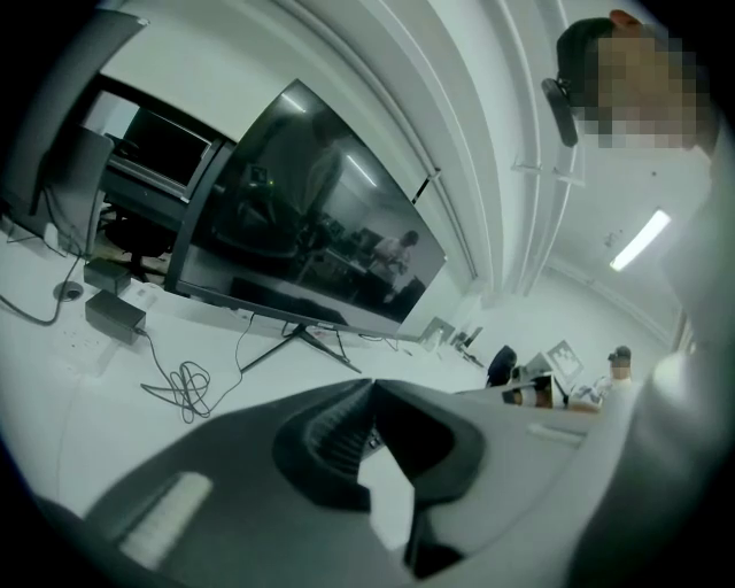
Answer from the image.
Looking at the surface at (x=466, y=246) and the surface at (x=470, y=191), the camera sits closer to the surface at (x=470, y=191).
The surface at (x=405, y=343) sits 1104 mm from the camera.
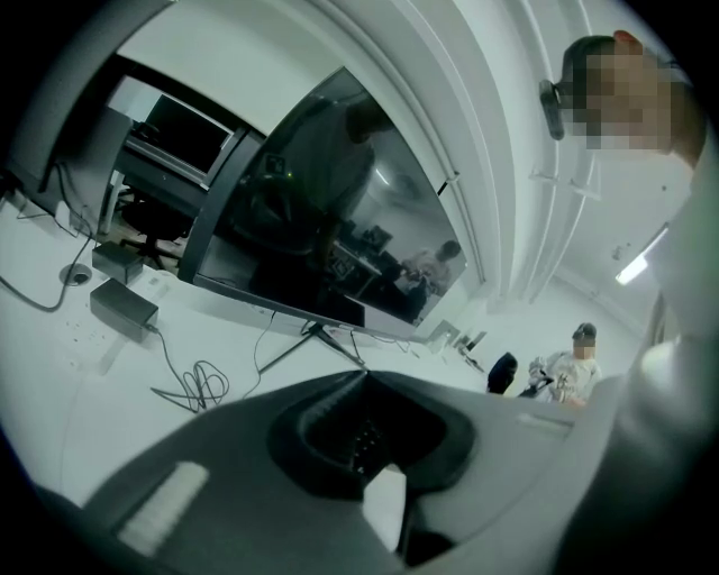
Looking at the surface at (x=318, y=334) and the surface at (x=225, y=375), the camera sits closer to the surface at (x=225, y=375).
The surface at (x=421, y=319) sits 598 mm from the camera.
